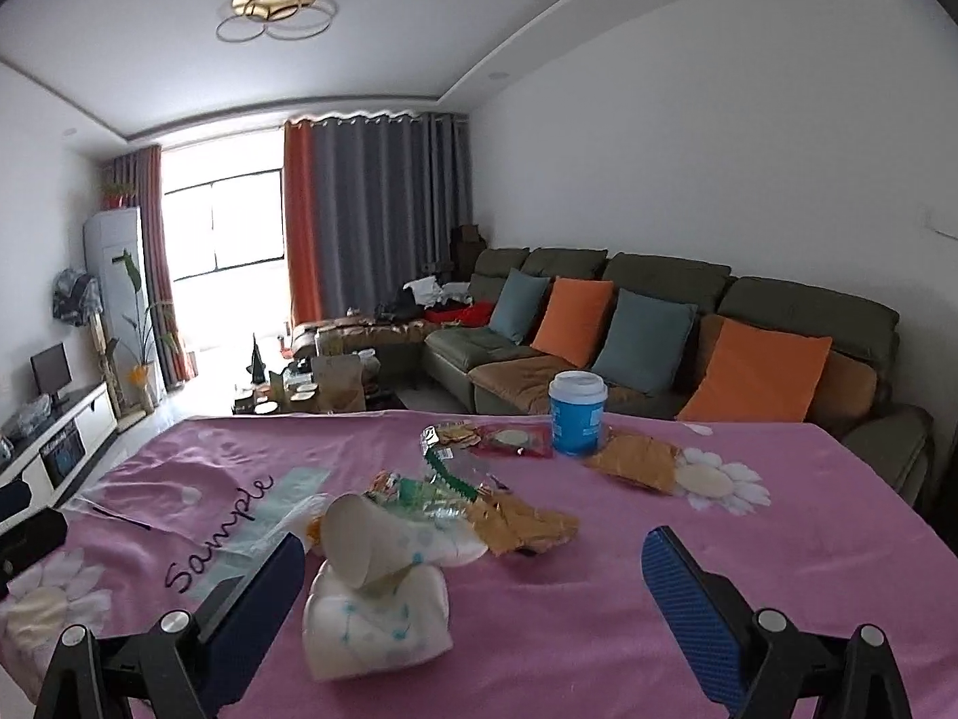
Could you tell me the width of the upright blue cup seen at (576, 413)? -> 5.4 centimetres
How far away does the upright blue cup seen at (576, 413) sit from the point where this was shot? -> 40.0 centimetres
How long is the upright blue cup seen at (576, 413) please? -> 8.9 centimetres
